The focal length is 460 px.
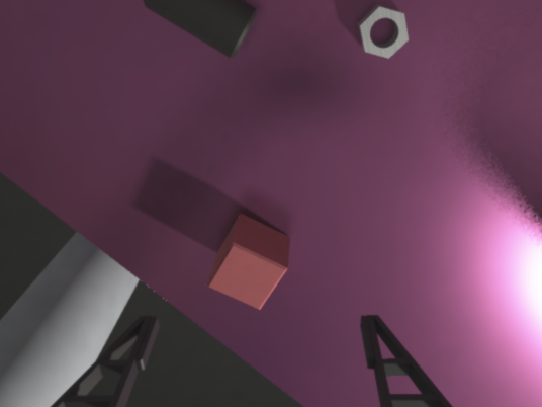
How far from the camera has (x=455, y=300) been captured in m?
0.274

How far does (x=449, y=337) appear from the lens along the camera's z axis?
0.288 m

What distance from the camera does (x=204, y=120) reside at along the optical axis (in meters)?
0.233

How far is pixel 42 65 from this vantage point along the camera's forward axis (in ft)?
0.744

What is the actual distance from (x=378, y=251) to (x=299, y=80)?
0.352 feet

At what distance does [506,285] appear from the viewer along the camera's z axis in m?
0.266

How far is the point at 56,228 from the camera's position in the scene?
1292 millimetres

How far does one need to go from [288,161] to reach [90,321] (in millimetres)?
288

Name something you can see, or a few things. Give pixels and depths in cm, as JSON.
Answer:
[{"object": "block", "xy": [250, 261], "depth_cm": 23.3}, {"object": "plug", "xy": [194, 3], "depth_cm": 18.9}, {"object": "nut", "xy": [396, 37], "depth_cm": 19.9}]

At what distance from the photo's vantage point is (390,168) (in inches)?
9.34

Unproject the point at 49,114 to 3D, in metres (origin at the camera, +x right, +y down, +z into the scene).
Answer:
(-0.112, -0.045, 0.239)

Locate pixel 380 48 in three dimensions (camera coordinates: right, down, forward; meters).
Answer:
(0.049, -0.068, 0.200)

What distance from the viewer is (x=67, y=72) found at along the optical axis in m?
0.228
